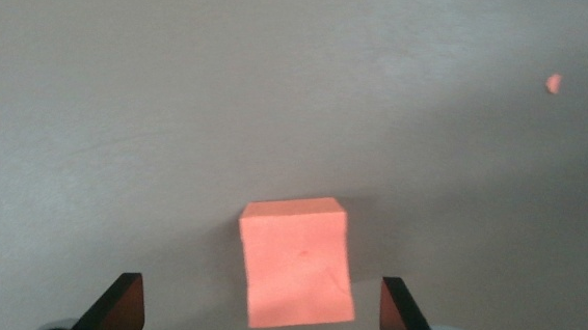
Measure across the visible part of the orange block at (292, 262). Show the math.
True size ≈ 5.6 cm
Opposite edges: (245, 266), (346, 258)
Apparent size = √((346 - 245)² + (266 - 258)²) = 101 px
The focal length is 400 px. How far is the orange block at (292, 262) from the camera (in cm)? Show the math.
Distance = focal length × true size / apparent size = 400 × 5.6 / 101 = 22.2 cm
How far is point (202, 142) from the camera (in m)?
0.278
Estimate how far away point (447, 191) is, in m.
0.277
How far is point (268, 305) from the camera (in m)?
0.219
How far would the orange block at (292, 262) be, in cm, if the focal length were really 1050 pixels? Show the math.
Distance = focal length × true size / apparent size = 1050 × 5.6 / 101 = 58.2 cm
